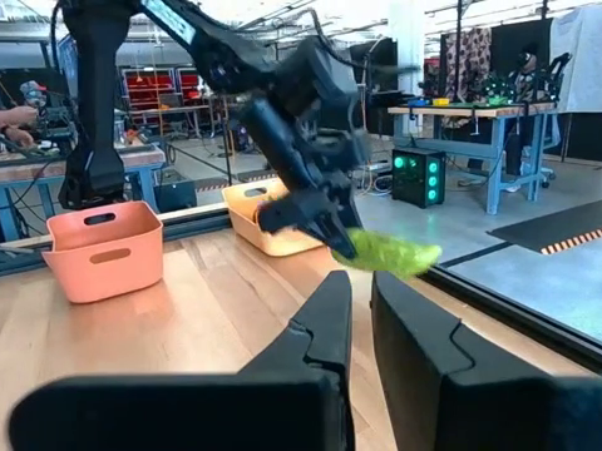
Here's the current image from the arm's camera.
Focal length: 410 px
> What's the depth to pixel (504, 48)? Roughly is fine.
It's roughly 344 centimetres from the lens.
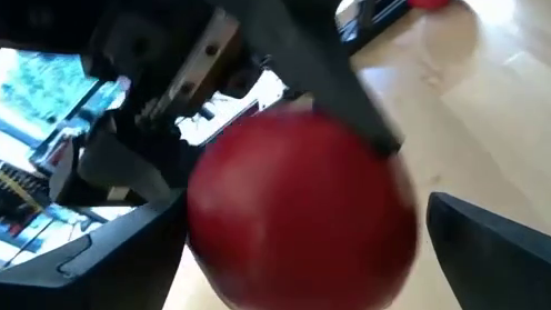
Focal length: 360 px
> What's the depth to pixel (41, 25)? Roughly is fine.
It's roughly 12 centimetres from the lens.
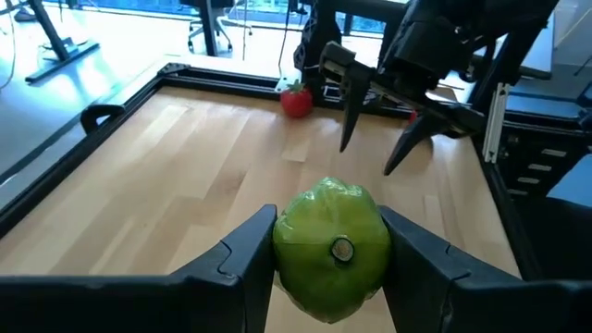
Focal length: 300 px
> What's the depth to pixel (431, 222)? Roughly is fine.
It's roughly 46 centimetres from the lens.
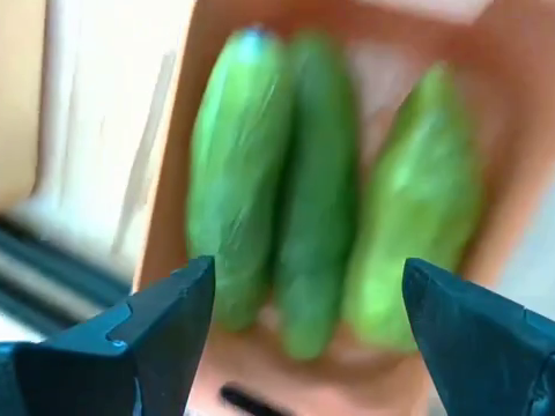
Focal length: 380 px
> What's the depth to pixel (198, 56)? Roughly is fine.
It's roughly 16 centimetres from the lens.
